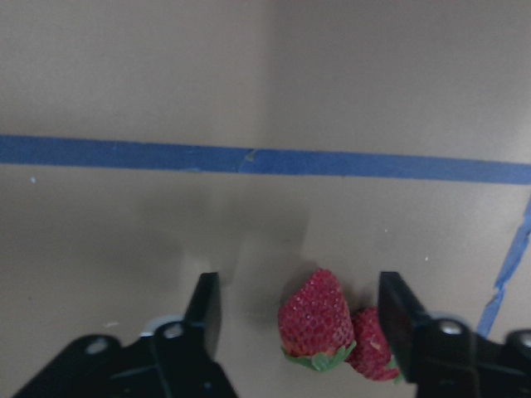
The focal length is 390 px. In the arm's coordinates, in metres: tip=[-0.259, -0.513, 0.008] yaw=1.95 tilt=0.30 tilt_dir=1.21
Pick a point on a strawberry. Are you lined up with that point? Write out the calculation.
Strawberry: pixel (316, 329)
Where the gripper would land: (300, 291)
Gap right in the image ≈ 0.003 m
Gap up in the image ≈ -0.009 m
Image right, in the arm's axes = (cos(yaw), sin(yaw)) = (cos(1.95), sin(1.95)) = (-0.370, 0.929)
Image up, in the arm's axes = (-sin(yaw), cos(yaw)) = (-0.929, -0.370)
Move = gap right × image right + gap up × image up = 0.003 × (-0.370, 0.929) + (-0.009) × (-0.929, -0.370) = (0.007, 0.006) m
New position = tip + move = (-0.259, -0.513) + (0.007, 0.006) = (-0.252, -0.507) m
Length of the move = √(0.007² + 0.006²) = 0.009 m
Lined up (within 0.02 m)? 0.009 < 0.02, so yes
